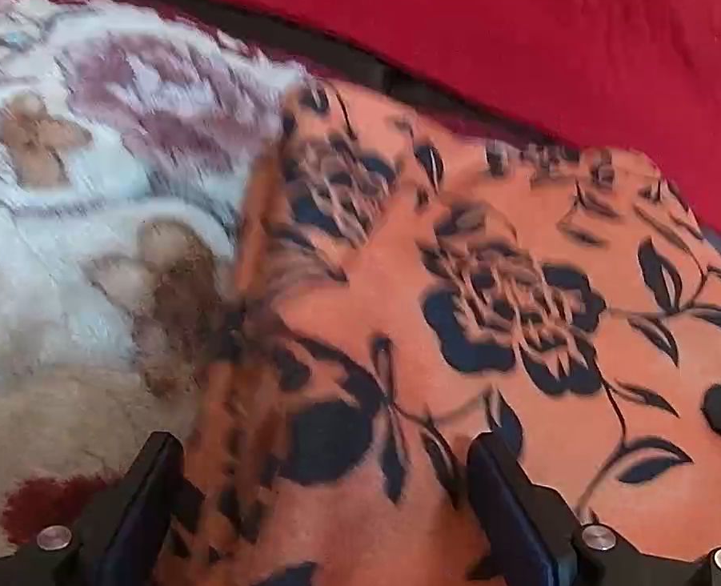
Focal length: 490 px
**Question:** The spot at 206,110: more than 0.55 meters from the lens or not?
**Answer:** nope

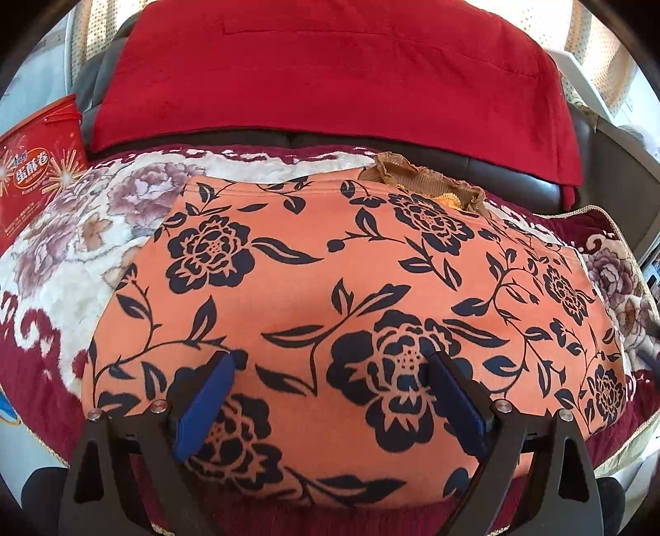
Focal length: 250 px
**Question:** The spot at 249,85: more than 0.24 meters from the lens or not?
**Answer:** yep

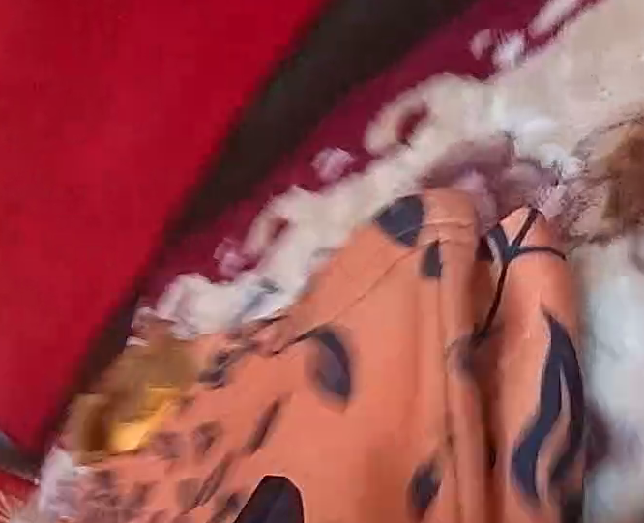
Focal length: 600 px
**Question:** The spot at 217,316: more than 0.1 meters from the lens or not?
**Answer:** yep

